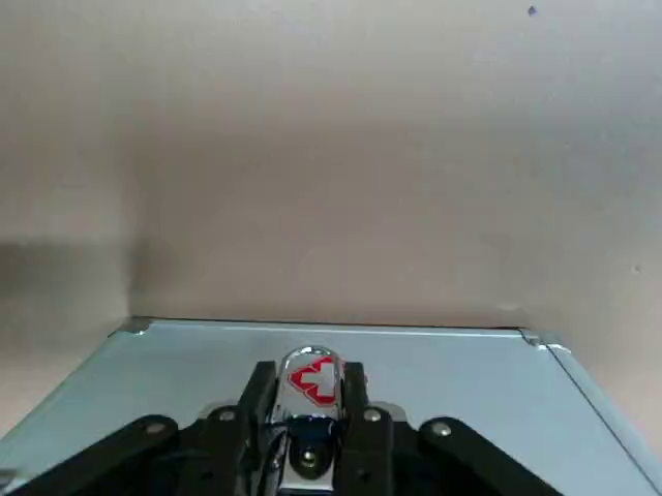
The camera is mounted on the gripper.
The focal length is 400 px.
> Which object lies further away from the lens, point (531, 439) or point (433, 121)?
As for point (531, 439) and point (433, 121), the farther away is point (433, 121).
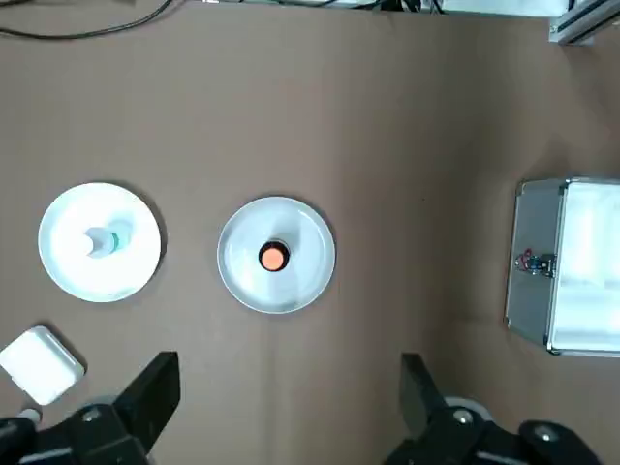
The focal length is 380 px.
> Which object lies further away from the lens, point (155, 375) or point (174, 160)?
As for point (155, 375) and point (174, 160), the farther away is point (174, 160).
